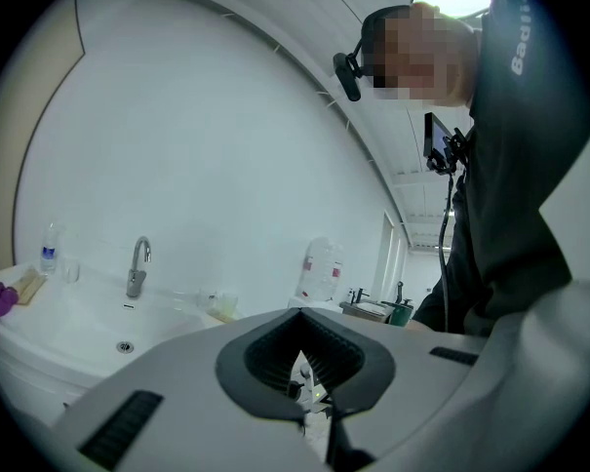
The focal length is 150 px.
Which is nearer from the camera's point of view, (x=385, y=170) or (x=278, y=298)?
(x=278, y=298)

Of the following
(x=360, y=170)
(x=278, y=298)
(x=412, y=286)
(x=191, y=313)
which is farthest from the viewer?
(x=412, y=286)

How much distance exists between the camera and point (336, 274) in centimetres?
116.9

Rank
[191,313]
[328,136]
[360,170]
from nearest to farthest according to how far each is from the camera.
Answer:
[191,313] < [328,136] < [360,170]

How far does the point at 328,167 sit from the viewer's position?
3.991 feet

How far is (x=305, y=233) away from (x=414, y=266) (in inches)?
139.86

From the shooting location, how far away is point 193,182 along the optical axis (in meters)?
0.58

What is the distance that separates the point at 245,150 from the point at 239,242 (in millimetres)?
510

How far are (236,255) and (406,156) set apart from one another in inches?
97.91

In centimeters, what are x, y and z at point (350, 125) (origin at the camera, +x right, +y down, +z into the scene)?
(67.1, -136.3, 149.8)

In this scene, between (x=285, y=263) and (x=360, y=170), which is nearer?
(x=285, y=263)

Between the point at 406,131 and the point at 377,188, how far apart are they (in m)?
0.90

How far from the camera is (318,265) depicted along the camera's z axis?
1099 mm

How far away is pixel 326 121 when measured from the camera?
119.6 cm

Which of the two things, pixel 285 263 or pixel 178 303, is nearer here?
pixel 178 303

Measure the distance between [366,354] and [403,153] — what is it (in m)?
2.55

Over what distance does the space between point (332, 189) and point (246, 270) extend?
975 millimetres

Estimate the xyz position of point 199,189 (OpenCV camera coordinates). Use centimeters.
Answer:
(-44.6, -21.8, 60.7)

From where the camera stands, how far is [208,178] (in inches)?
24.72

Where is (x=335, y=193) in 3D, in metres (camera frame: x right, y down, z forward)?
(0.374, -0.391, 1.295)

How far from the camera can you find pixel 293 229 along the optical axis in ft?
3.29

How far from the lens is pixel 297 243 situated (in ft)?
3.41

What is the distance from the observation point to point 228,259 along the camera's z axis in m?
0.72
